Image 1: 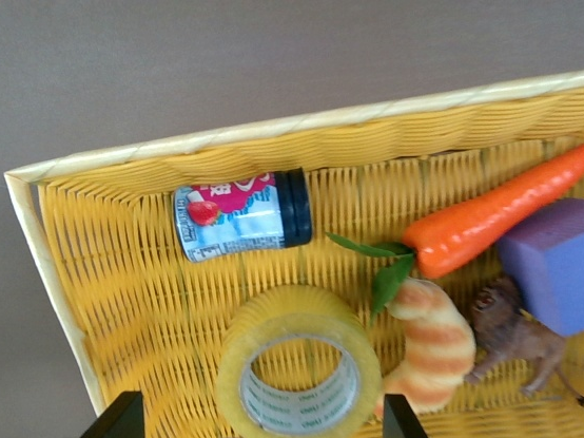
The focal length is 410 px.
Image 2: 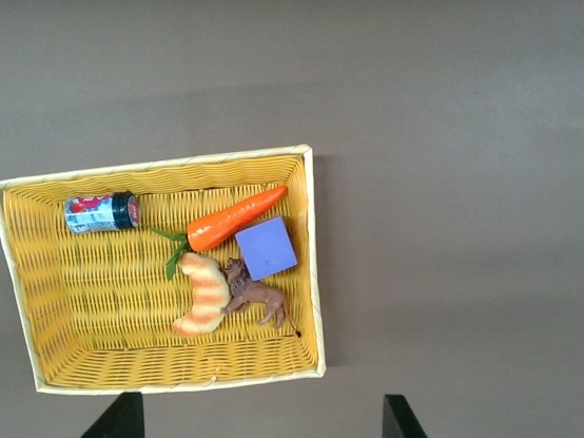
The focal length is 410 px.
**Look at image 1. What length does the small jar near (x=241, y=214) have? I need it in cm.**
7.8 cm.

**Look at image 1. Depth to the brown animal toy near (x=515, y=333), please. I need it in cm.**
28.8 cm.

